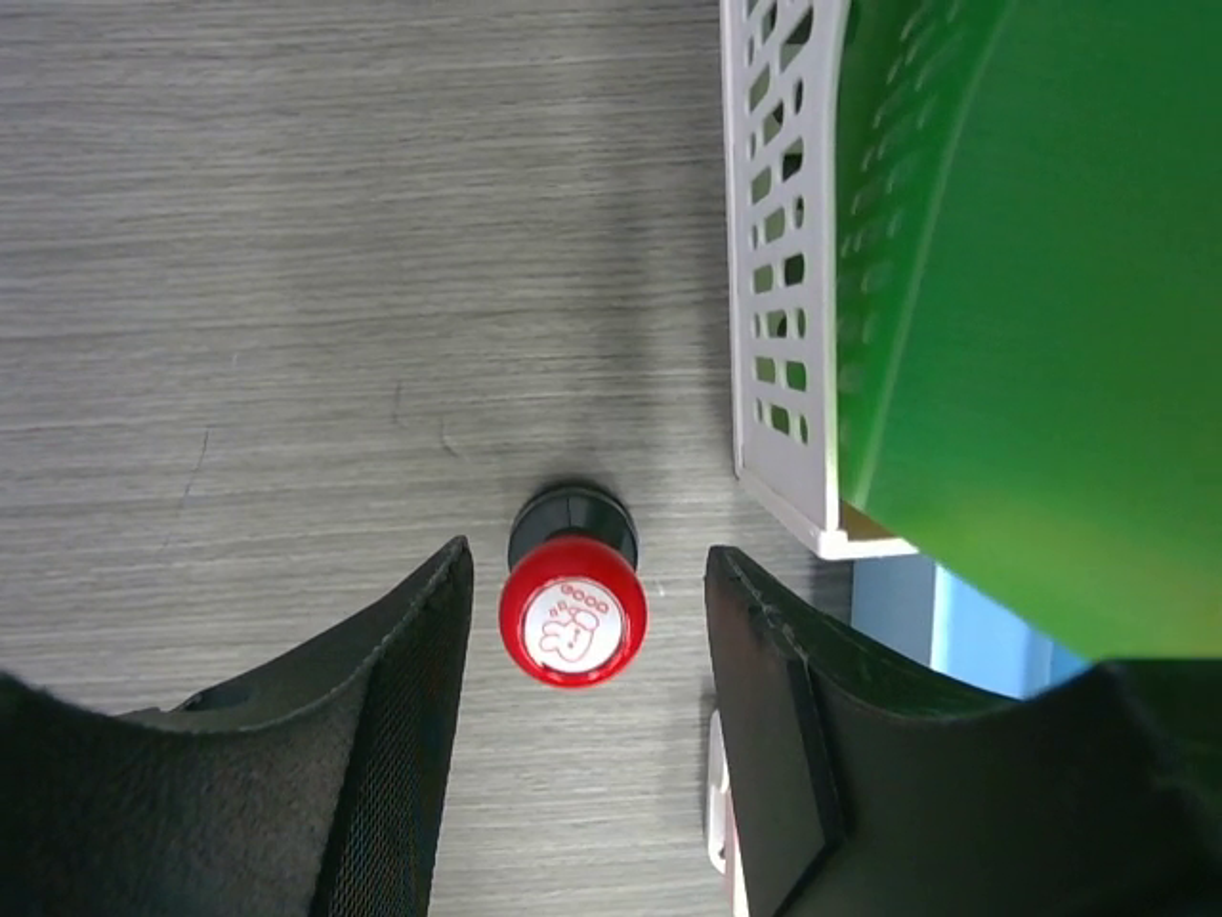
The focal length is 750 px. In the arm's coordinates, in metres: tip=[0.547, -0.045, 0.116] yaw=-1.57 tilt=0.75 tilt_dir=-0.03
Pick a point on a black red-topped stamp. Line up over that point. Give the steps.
Black red-topped stamp: at (569, 608)
Spot straight below the gripper: (590, 490)
Offset right in the picture ~ -0.006 m
Offset up in the picture ~ -0.019 m
Picture right, in the arm's axes = (cos(yaw), sin(yaw)) = (cos(-1.57), sin(-1.57)) = (0.001, -1.000)
Picture up, in the arm's axes = (-sin(yaw), cos(yaw)) = (1.000, 0.001)
Move = offset right * picture right + offset up * picture up = -0.006 * (0.001, -1.000) + (-0.019) * (1.000, 0.001) = (-0.019, 0.006) m
Target = tip + move = (0.547, -0.045) + (-0.019, 0.006) = (0.528, -0.039) m
Length of the move = sqrt((-0.019)**2 + 0.006**2) = 0.01992 m
Lined up before the move (within 0.02 m)? 0.01992 < 0.02, so yes
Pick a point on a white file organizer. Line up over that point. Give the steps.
White file organizer: at (783, 287)
Spot straight below the gripper: (590, 490)
Offset right in the picture ~ 0.046 m
Offset up in the picture ~ 0.056 m
Picture right, in the arm's axes = (cos(yaw), sin(yaw)) = (cos(-1.57), sin(-1.57)) = (0.001, -1.000)
Picture up, in the arm's axes = (-sin(yaw), cos(yaw)) = (1.000, 0.001)
Move = offset right * picture right + offset up * picture up = 0.046 * (0.001, -1.000) + 0.056 * (1.000, 0.001) = (0.056, -0.046) m
Target = tip + move = (0.547, -0.045) + (0.056, -0.046) = (0.603, -0.091) m
Length of the move = sqrt(0.056**2 + (-0.046)**2) = 0.072 m
Lined up before the move (within 0.02 m)? 0.072 >= 0.02, so no
